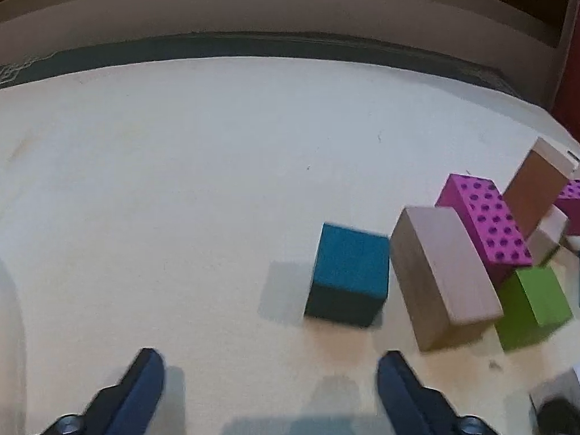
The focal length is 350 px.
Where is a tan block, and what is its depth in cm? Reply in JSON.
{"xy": [534, 187], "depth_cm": 15.0}
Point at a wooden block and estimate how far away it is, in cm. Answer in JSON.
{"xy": [478, 202], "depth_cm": 15.1}
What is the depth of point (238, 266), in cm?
16.0
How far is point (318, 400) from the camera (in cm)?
12.4
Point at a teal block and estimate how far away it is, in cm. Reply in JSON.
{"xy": [348, 292], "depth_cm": 12.3}
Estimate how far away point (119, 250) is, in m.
0.163
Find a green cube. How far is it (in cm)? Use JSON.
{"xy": [534, 305], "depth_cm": 11.8}
